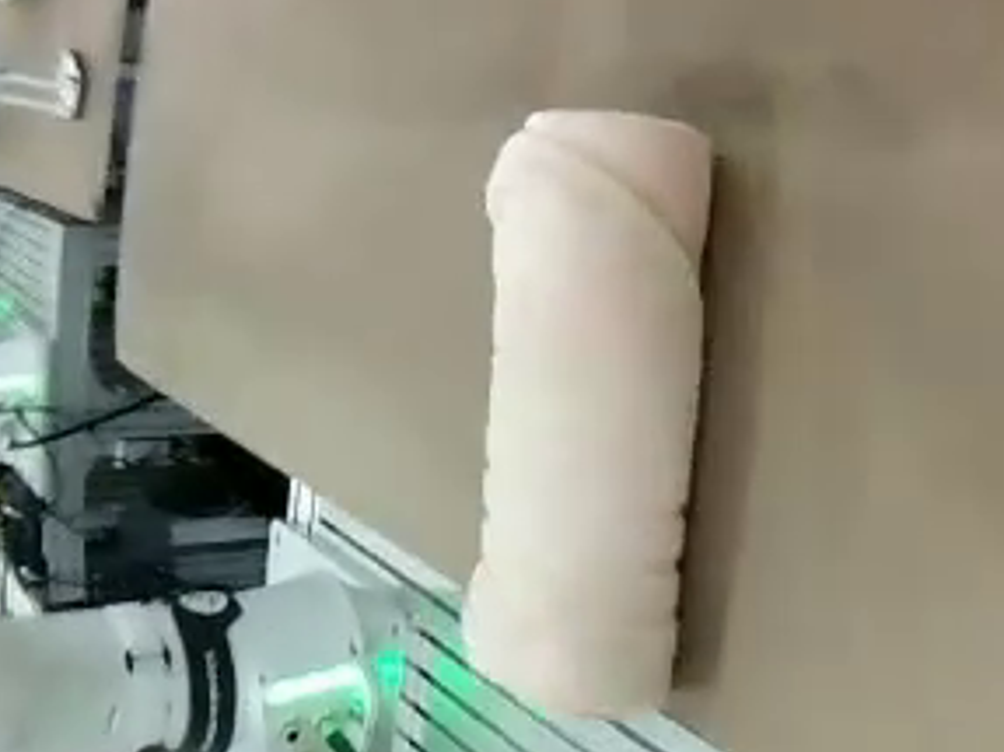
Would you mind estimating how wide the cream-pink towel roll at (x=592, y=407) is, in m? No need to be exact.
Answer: 0.07 meters, roughly.
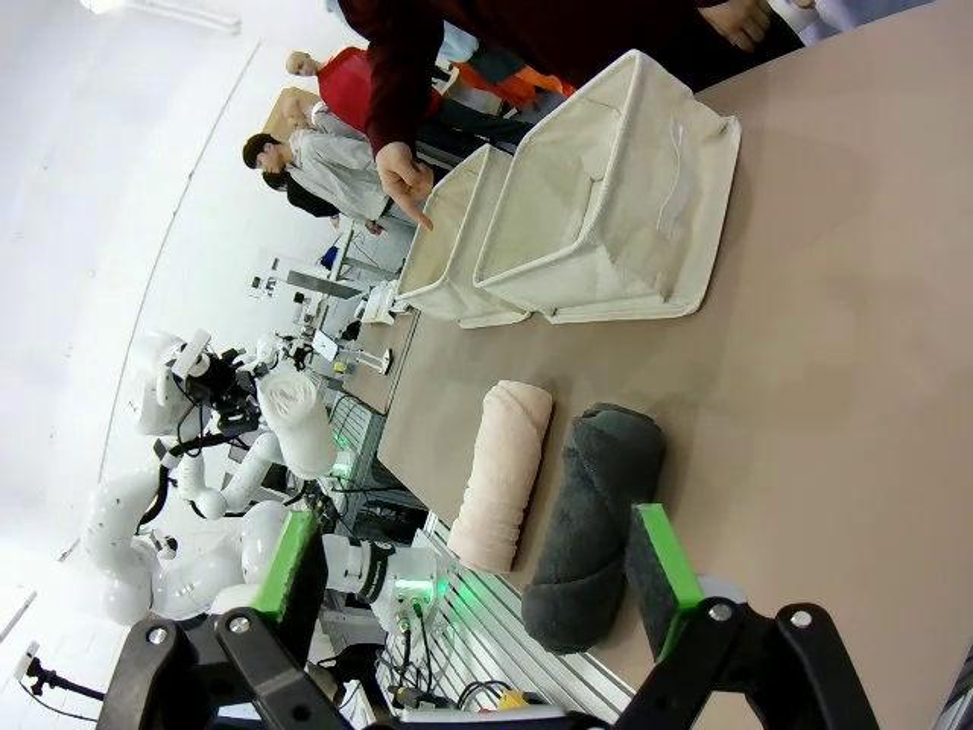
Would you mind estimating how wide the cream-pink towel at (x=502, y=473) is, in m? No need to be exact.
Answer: 0.07 meters, roughly.
